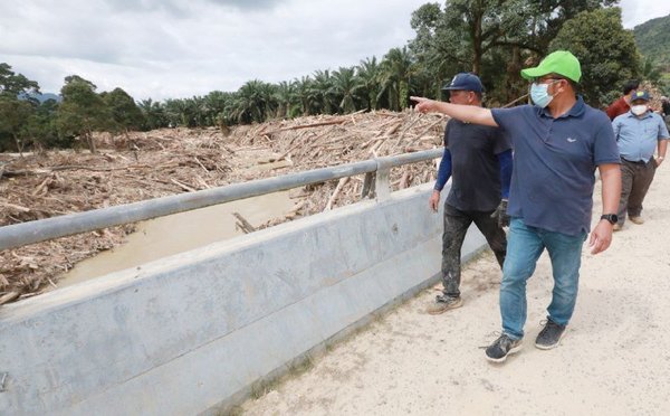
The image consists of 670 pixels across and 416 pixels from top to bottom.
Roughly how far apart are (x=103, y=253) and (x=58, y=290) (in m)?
9.40

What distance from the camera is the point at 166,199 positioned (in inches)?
87.1

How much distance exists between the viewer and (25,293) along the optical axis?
7.57 m

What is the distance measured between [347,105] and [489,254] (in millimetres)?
40589

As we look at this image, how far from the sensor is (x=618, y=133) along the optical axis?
5.67 m

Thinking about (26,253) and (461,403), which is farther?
(26,253)

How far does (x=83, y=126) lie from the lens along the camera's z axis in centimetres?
2820

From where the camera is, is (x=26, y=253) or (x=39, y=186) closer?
(x=26, y=253)

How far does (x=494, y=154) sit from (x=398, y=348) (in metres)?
1.79

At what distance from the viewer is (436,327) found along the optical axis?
3336 millimetres

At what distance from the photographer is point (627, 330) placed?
312cm

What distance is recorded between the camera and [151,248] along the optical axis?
1030cm

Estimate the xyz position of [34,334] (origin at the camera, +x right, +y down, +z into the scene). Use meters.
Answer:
(-1.34, 0.56, 1.76)

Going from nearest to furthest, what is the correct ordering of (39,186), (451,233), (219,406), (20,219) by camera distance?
(219,406) < (451,233) < (20,219) < (39,186)

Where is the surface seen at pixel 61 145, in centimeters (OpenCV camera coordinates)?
(-2623, -596, 3809)

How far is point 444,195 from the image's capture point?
4.48 meters

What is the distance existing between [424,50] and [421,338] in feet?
83.7

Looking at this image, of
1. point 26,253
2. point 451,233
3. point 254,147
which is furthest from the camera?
point 254,147

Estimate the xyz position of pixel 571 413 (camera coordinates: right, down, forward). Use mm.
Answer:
(1394, 1209, 2340)

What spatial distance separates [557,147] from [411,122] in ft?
38.1

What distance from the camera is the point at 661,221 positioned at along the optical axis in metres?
5.73

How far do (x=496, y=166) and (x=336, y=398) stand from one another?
89.6 inches
